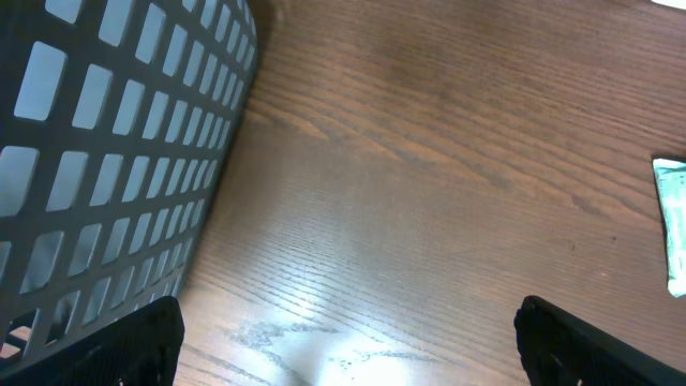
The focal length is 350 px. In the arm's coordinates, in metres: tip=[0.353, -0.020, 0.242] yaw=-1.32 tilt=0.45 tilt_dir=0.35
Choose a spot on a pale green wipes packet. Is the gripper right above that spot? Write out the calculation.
Pale green wipes packet: at (668, 167)
Where the gripper would land: (356, 225)
Gap right in the picture ≈ 0.292 m
Gap up in the picture ≈ 0.060 m
Picture right, in the arm's axes = (cos(yaw), sin(yaw)) = (cos(-1.32), sin(-1.32)) = (0.248, -0.969)
Picture up, in the arm's axes = (-sin(yaw), cos(yaw)) = (0.969, 0.248)
Move = gap right × picture right + gap up × picture up = 0.292 × (0.248, -0.969) + 0.060 × (0.969, 0.248) = (0.131, -0.268) m
Goal = tip + move = (0.353, -0.020) + (0.131, -0.268) = (0.484, -0.288) m
Length of the move = √(0.131² + (-0.268)²) = 0.298 m
Lined up (within 0.02 m)? 0.298 ≥ 0.02, so no
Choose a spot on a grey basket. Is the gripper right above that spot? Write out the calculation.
Grey basket: at (127, 71)
Where the gripper would land: (356, 225)
Gap right in the picture ≈ -0.103 m
Gap up in the picture ≈ 0.088 m
Picture right, in the arm's axes = (cos(yaw), sin(yaw)) = (cos(-1.32), sin(-1.32)) = (0.248, -0.969)
Picture up, in the arm's axes = (-sin(yaw), cos(yaw)) = (0.969, 0.248)
Move = gap right × picture right + gap up × picture up = -0.103 × (0.248, -0.969) + 0.088 × (0.969, 0.248) = (0.060, 0.122) m
Goal = tip + move = (0.353, -0.020) + (0.060, 0.122) = (0.413, 0.102) m
Length of the move = √(0.060² + 0.122²) = 0.136 m
Lined up (within 0.02 m)? 0.136 ≥ 0.02, so no
